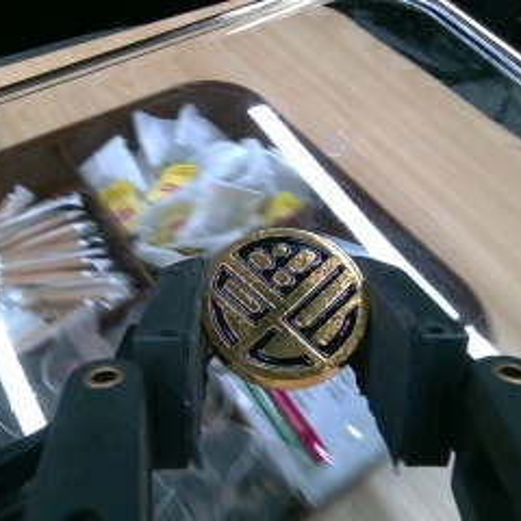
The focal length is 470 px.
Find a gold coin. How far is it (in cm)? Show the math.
Location: (285, 298)
Edges: (285, 229), (285, 387)
Apparent size = 387 - 229 = 158 px
Physical size ≈ 3.2 cm
Depth = focal length * physical size / apparent size = 470 * 3.2 / 158 = 9.5 cm
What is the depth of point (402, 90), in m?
0.428
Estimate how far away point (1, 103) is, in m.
0.402
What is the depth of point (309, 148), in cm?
29.1
